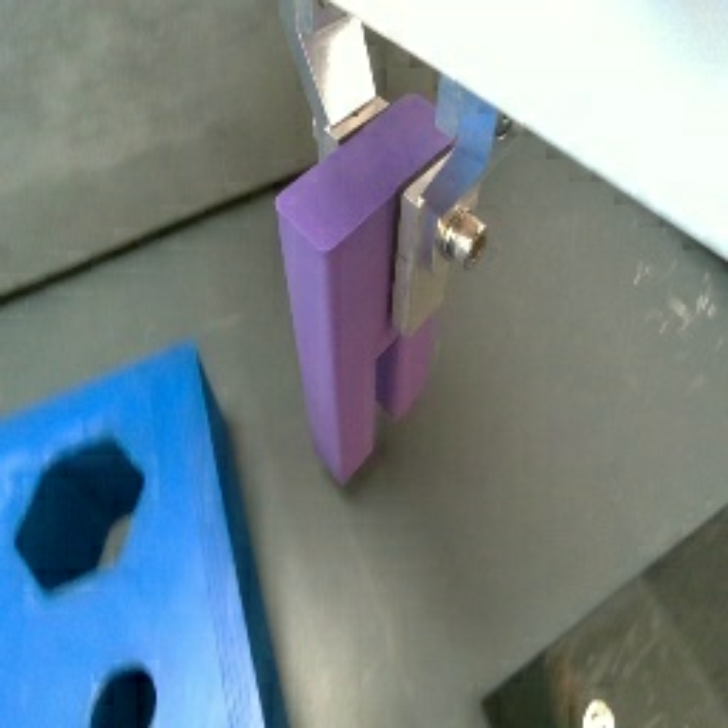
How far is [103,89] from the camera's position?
10.21 inches

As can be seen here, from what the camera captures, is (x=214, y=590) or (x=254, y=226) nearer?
(x=214, y=590)

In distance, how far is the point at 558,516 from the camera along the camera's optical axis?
0.651 feet

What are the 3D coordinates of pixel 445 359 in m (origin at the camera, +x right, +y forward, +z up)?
(0.048, 0.238, 0.003)

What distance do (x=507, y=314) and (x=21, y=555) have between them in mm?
233

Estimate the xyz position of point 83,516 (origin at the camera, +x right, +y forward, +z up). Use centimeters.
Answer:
(-11.2, 18.3, -4.6)

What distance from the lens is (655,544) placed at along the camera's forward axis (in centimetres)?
19.2

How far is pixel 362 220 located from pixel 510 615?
137 millimetres

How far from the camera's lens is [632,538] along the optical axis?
193mm

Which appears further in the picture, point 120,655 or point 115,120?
point 115,120

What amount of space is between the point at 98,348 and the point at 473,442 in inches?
8.17

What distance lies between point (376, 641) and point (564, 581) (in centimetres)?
8.1

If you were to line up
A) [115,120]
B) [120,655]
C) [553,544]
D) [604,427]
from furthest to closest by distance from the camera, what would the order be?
[115,120] > [604,427] > [553,544] > [120,655]

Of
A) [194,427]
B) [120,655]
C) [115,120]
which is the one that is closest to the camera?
[120,655]

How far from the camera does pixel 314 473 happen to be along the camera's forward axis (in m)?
0.212

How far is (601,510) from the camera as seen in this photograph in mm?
199

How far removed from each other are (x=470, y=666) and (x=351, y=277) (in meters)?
0.125

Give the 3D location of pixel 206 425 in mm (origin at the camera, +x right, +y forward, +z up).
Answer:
(-56, 167, -16)

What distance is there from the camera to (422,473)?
0.210 meters

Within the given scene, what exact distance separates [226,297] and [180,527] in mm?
134

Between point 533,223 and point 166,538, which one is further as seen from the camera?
point 533,223

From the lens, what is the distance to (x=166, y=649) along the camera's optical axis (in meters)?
0.133

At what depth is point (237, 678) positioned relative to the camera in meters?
0.130
